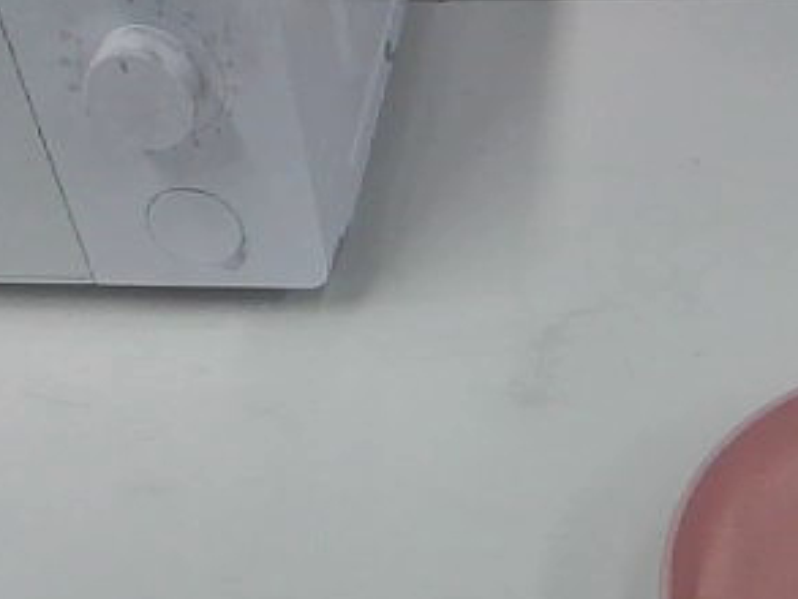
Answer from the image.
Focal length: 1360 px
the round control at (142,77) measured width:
3.6cm
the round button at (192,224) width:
3.5cm
